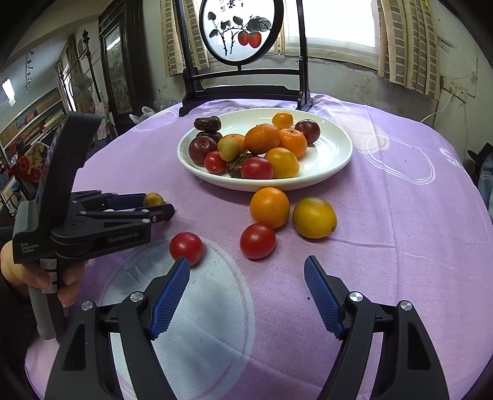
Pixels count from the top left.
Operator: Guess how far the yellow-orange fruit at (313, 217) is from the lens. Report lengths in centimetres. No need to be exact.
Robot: 15 centimetres
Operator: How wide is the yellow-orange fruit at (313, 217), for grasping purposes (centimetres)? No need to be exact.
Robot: 4 centimetres
